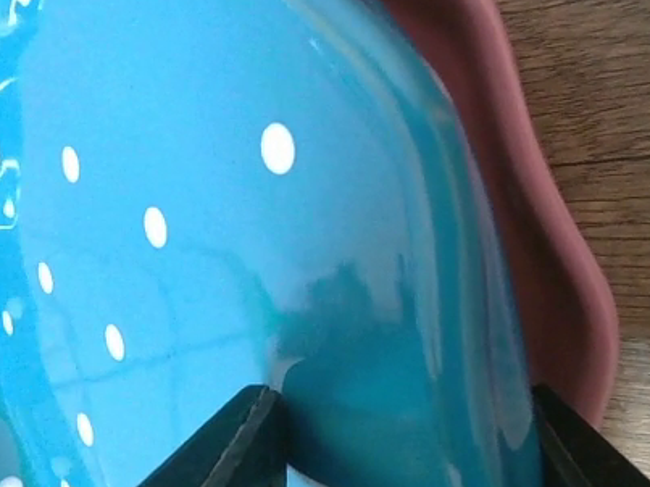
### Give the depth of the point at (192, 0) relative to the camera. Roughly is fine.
It's 12 centimetres away.

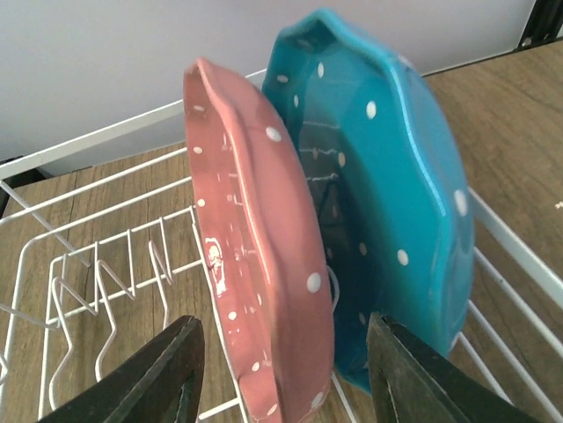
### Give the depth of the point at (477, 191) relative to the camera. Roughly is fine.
It's 30 centimetres away.

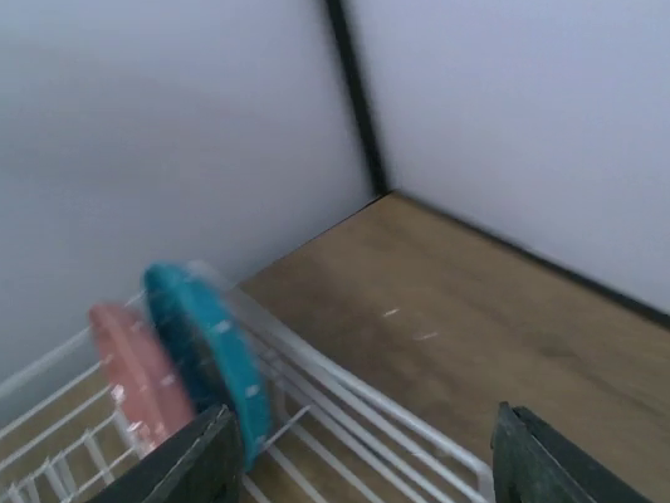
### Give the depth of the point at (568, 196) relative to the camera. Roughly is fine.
It's 51 centimetres away.

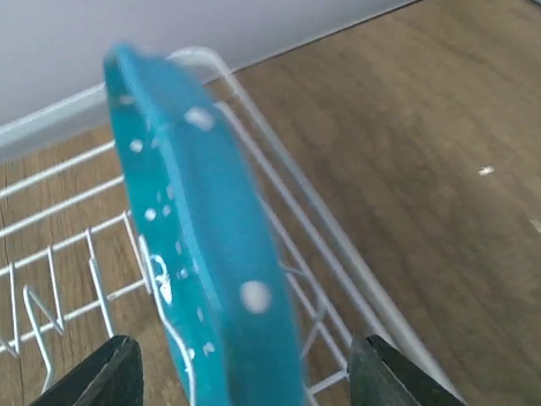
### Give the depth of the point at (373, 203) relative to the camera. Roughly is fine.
It's 33 centimetres away.

